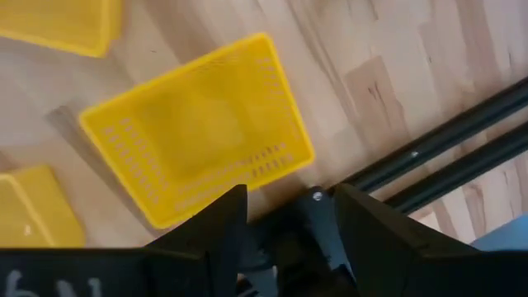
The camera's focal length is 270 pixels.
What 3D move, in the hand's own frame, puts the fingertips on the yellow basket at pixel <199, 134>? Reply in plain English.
In the end effector's own frame, reaching the yellow basket at pixel <199, 134> takes a move of 81 millimeters to the left, 25 millimeters down and 163 millimeters forward.
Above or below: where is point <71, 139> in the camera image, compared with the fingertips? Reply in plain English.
Point <71, 139> appears above the fingertips in the camera image.
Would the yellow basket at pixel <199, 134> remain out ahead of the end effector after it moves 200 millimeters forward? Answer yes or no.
No.
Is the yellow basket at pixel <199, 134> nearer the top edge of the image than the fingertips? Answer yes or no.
Yes.
